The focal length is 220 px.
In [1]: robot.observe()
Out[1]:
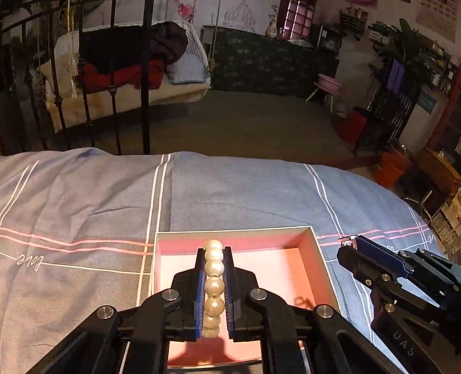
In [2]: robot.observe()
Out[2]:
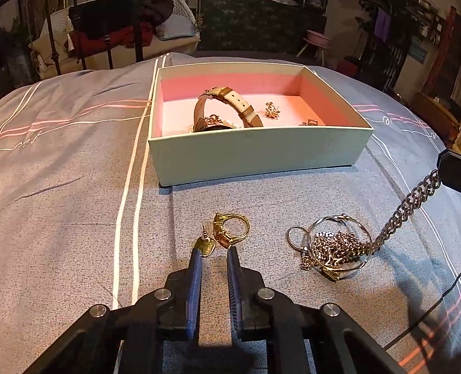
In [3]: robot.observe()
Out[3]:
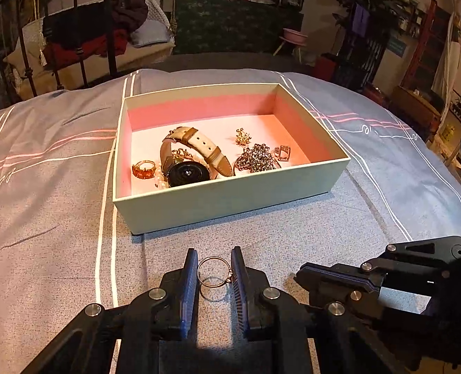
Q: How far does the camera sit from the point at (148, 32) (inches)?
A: ~42.2 in
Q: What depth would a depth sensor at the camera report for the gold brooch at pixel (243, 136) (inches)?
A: ~9.5 in
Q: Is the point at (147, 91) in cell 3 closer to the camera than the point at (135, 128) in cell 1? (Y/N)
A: Y
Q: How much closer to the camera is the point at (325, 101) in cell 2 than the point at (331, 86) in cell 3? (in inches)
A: 8.4 in
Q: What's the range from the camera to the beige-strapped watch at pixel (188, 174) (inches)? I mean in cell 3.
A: ~7.6 in
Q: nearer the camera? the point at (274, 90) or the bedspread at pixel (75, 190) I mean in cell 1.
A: the bedspread at pixel (75, 190)
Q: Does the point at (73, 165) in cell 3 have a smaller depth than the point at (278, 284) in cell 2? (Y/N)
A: N
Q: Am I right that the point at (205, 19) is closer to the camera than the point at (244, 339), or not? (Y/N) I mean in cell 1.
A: N
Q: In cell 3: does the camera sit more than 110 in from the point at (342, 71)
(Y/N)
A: N
